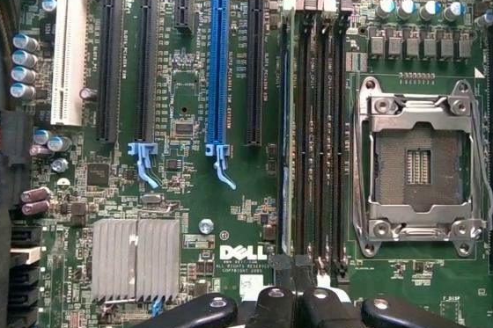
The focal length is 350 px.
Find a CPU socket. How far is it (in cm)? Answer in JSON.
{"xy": [417, 145], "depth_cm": 20.1}
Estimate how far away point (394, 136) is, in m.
0.200
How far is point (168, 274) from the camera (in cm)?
18.7
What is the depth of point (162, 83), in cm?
19.9
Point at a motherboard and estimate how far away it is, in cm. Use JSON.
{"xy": [246, 99], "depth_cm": 19.9}
